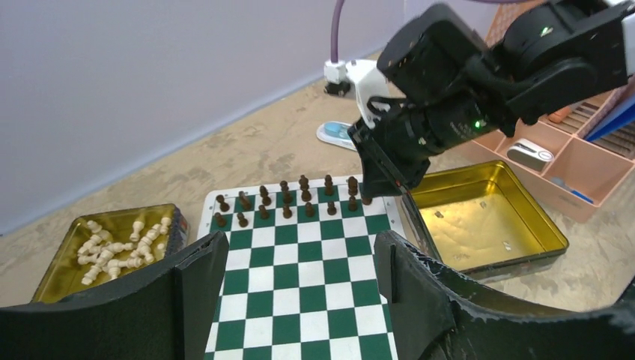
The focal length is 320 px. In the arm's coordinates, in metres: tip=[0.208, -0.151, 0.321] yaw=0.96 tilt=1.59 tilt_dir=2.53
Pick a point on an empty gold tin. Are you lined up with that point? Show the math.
Empty gold tin: pixel (479, 217)
Spot straight below the gripper: below the image
Gap right in the image ≈ 0.230 m
Gap up in the image ≈ 0.227 m
Image right, in the arm's axes = (cos(yaw), sin(yaw)) = (cos(0.96), sin(0.96)) = (0.574, 0.819)
Image up, in the arm's axes = (-sin(yaw), cos(yaw)) = (-0.819, 0.574)
Move = gap right * image right + gap up * image up = 0.230 * (0.574, 0.819) + 0.227 * (-0.819, 0.574) = (-0.054, 0.319) m
Target = tip + move = (0.208, -0.151) + (-0.054, 0.319) = (0.154, 0.168) m
Distance to move = sqrt((-0.054)^2 + 0.319^2) = 0.324 m
Lined up (within 0.02 m)? 0.324 >= 0.02, so no
